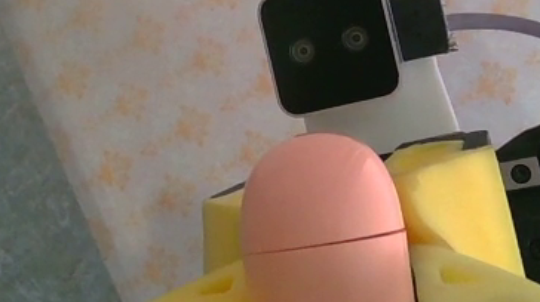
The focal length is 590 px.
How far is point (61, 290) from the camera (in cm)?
61.3
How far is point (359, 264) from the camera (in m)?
0.068
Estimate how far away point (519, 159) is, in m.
0.177
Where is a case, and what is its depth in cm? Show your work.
Location: (322, 258)
Opposite edges: (246, 289), (410, 271)
Size in pixels = sqrt((410 - 246)^2 + (289 - 271)^2) = 165 px
True size ≈ 2.0 cm
Depth = focal length * true size / size in pixels = 590 * 2.0 / 165 = 7.2 cm
